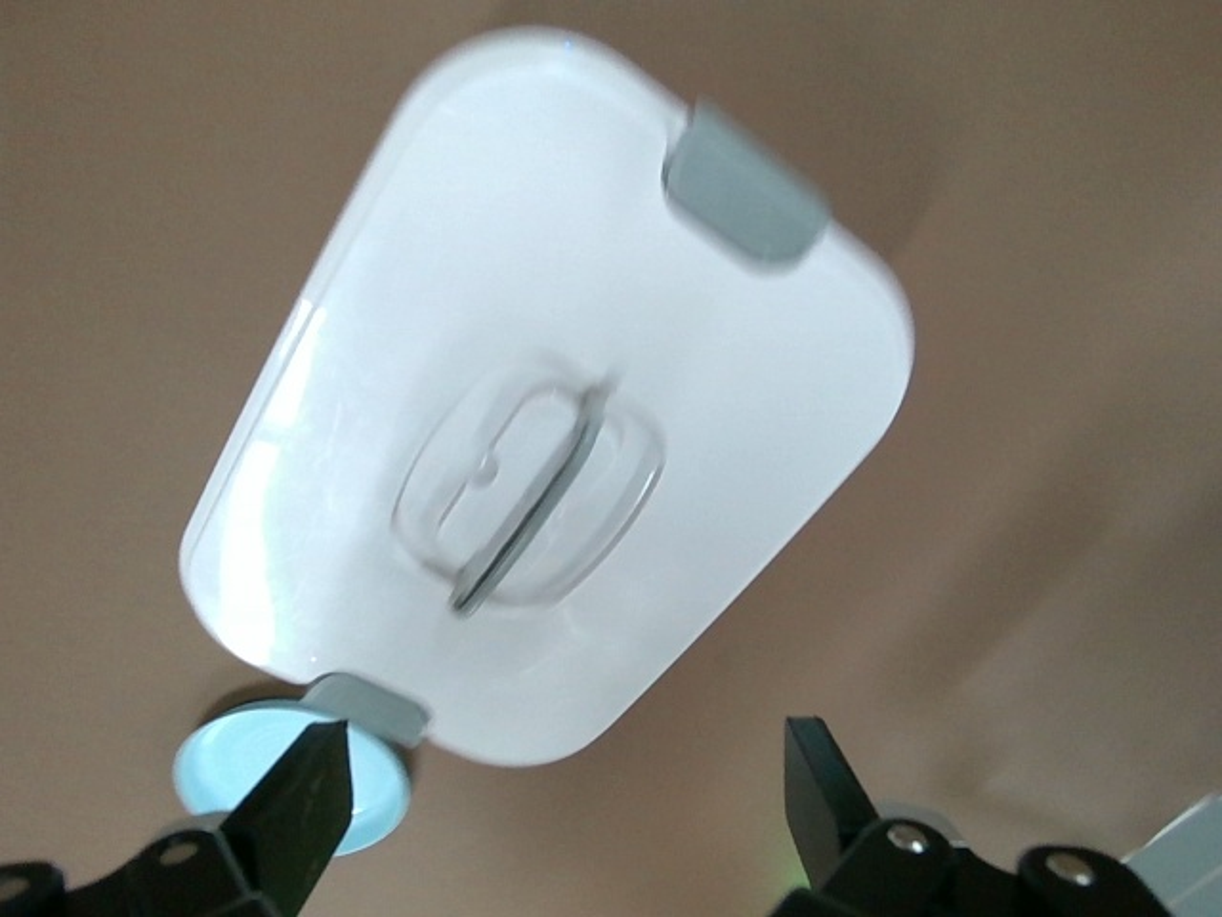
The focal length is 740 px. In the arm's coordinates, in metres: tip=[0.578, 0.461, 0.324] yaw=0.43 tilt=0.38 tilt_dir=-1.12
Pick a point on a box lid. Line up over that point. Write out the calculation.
Box lid: pixel (554, 384)
Where the gripper would land: (581, 408)
Error right in the image ≈ -0.012 m
Error up in the image ≈ 0.011 m
Image right, in the arm's axes = (cos(yaw), sin(yaw)) = (cos(0.43), sin(0.43)) = (0.909, 0.417)
Image up, in the arm's axes = (-sin(yaw), cos(yaw)) = (-0.417, 0.909)
Move = error right * image right + error up * image up = -0.012 * (0.909, 0.417) + 0.011 * (-0.417, 0.909) = (-0.015, 0.005) m
Goal = tip + move = (0.578, 0.461) + (-0.015, 0.005) = (0.563, 0.466) m
Distance to move = sqrt((-0.015)^2 + 0.005^2) = 0.016 m
Lined up already (within 0.02 m)? 0.016 < 0.02, so yes
